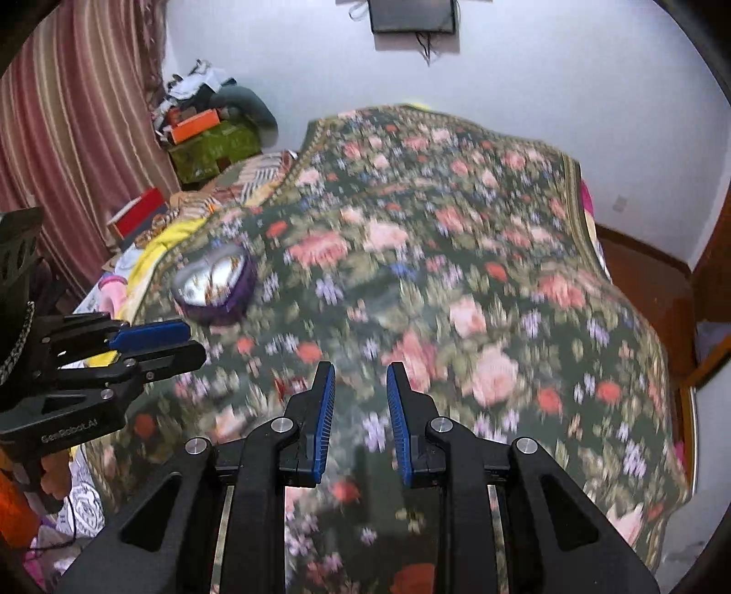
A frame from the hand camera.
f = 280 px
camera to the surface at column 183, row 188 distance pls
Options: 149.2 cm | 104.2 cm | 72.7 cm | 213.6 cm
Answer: 149.2 cm
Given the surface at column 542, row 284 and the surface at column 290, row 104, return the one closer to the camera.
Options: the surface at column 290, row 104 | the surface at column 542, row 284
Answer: the surface at column 542, row 284
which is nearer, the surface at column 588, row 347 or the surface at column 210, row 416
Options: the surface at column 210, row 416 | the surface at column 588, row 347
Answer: the surface at column 588, row 347
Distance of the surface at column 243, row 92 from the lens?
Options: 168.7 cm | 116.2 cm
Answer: 116.2 cm
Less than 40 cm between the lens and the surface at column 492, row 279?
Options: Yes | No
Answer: Yes
